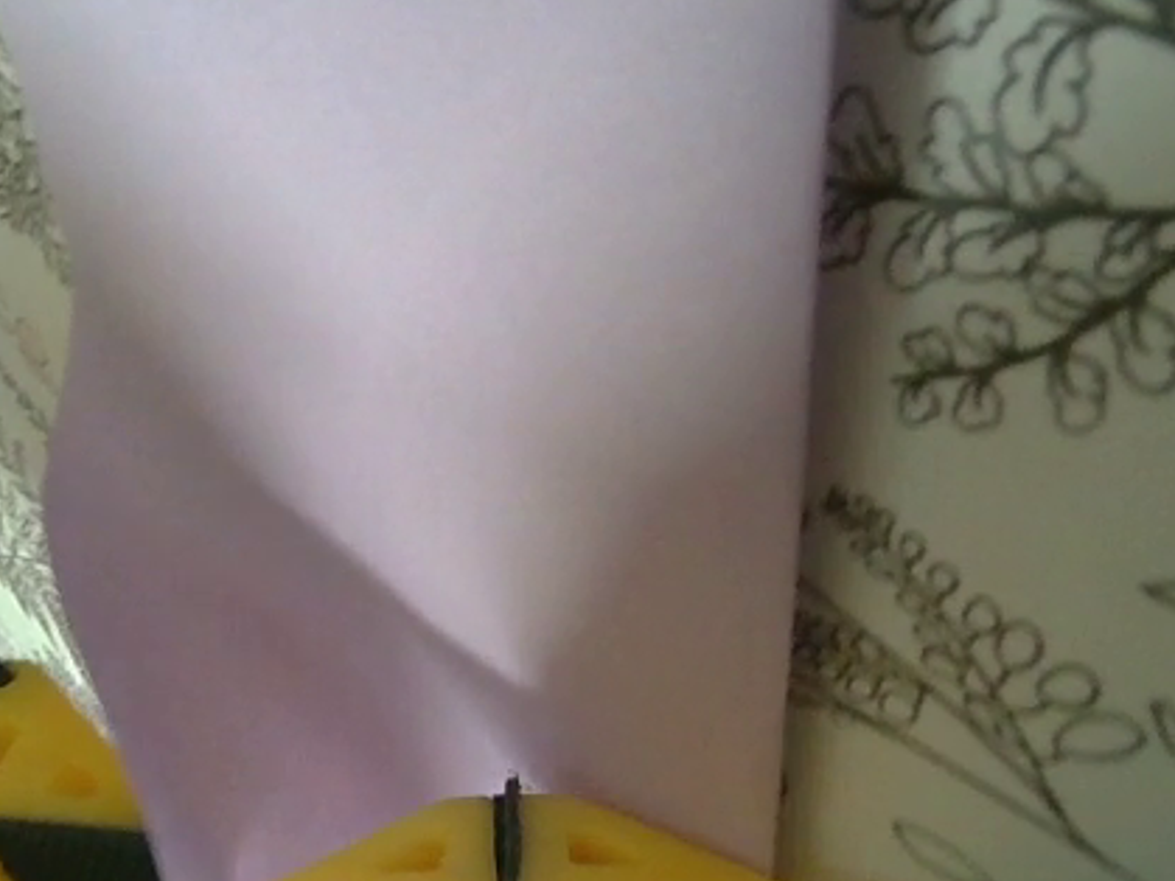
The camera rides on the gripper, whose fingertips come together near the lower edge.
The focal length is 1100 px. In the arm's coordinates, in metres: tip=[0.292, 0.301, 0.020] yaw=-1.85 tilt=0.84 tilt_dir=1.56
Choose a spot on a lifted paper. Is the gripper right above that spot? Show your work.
Lifted paper: at (430, 183)
Going straight down, the gripper lands at: (575, 792)
Offset right in the picture: about -0.014 m
Offset up in the picture: about 0.054 m
Picture right, in the arm's axes = (cos(yaw), sin(yaw)) = (cos(-1.85), sin(-1.85)) = (-0.276, -0.961)
Picture up, in the arm's axes = (-sin(yaw), cos(yaw)) = (0.961, -0.276)
Move = offset right * picture right + offset up * picture up = -0.014 * (-0.276, -0.961) + 0.054 * (0.961, -0.276) = (0.056, -0.001) m
New position = tip + move = (0.292, 0.301) + (0.056, -0.001) = (0.348, 0.300) m
Length of the move = sqrt(0.056^2 + (-0.001)^2) = 0.056 m
Lined up (within 0.02 m)? 0.056 >= 0.02, so no
